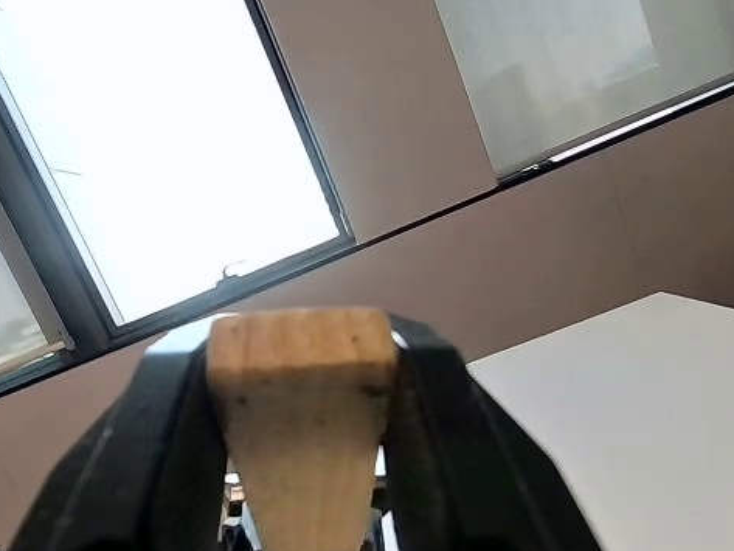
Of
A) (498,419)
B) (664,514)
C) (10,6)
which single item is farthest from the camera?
(10,6)

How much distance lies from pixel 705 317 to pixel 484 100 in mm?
1005

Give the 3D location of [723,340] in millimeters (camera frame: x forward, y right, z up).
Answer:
(667, 463, -87)

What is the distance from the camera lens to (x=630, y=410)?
0.592 metres

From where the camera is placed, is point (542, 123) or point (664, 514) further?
point (542, 123)

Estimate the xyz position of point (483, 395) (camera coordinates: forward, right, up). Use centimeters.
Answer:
(6.9, 1.7, -1.7)

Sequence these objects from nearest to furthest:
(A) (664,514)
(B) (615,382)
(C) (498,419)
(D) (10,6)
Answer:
(C) (498,419), (A) (664,514), (B) (615,382), (D) (10,6)

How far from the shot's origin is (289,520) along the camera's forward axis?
107 mm

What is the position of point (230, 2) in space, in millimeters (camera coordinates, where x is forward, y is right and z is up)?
(1399, -404, 804)

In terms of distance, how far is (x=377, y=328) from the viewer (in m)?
0.078

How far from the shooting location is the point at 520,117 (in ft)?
5.115

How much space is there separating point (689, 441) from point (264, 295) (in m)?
1.146

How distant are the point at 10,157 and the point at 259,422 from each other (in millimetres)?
1744

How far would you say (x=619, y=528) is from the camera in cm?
43.7

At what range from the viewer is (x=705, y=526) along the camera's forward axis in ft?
1.348

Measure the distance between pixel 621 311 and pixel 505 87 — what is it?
933 millimetres

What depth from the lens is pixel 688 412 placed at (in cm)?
55.5

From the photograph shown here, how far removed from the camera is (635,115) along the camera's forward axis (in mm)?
1590

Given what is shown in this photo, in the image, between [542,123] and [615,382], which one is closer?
[615,382]

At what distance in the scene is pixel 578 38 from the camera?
1546 mm

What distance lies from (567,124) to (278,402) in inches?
67.08

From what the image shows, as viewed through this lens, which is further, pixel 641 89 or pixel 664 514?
pixel 641 89

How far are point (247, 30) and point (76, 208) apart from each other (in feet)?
2.566
